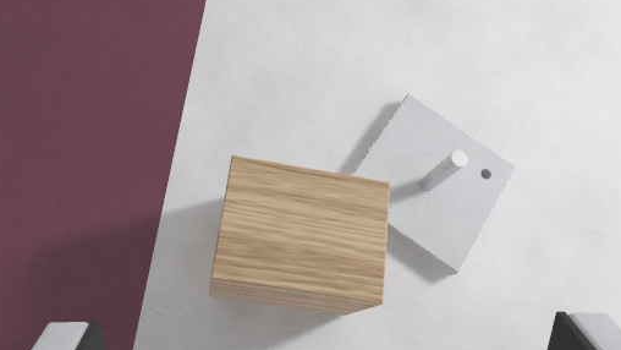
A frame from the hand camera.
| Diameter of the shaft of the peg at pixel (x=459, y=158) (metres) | 0.007 |
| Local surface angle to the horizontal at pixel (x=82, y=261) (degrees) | 0 |
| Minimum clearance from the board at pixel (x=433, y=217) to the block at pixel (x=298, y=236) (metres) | 0.004 |
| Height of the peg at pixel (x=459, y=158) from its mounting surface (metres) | 0.033 |
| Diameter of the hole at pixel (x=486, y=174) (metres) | 0.005 |
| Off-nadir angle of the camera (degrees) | 23 |
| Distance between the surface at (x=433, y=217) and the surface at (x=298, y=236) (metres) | 0.084 |
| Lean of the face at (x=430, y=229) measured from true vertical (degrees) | 90 |
